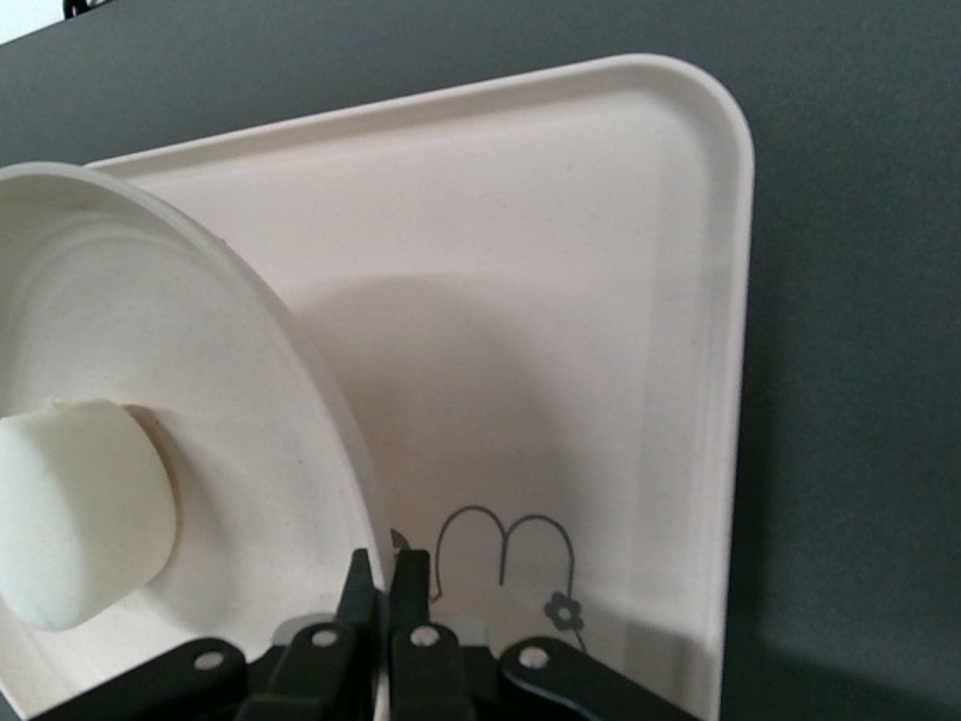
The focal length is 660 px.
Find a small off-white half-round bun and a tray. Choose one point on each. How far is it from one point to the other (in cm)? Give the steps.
Small off-white half-round bun: pixel (80, 512), depth: about 17.6 cm
Tray: pixel (508, 259), depth: about 19.5 cm
Offset across the image: about 13.7 cm
Depth offset = 19.5 - 17.6 = 1.9 cm
Total distance = sqrt(offset across the image^2 + depth offset^2) = sqrt(13.7^2 + 1.9^2) = 13.8 cm
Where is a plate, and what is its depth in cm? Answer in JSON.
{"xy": [62, 285], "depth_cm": 18.8}
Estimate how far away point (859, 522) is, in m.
0.143
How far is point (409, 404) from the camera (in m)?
0.206
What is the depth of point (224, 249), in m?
0.144
